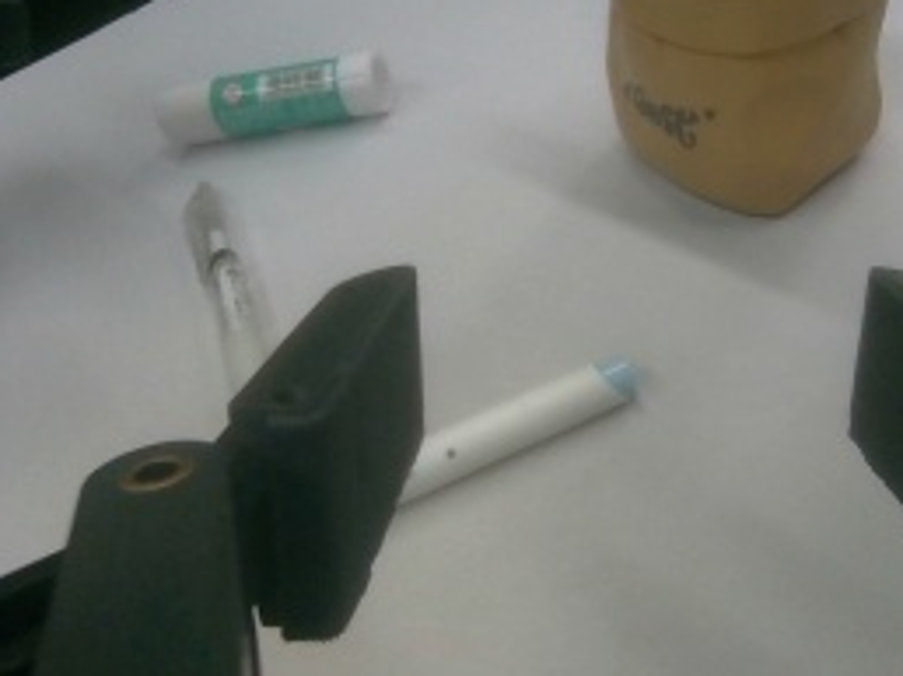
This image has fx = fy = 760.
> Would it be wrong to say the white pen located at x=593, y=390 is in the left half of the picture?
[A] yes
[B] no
[A]
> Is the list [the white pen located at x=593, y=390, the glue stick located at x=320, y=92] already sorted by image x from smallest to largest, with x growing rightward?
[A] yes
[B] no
[B]
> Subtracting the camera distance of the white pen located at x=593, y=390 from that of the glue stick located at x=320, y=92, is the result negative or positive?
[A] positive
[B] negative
[A]
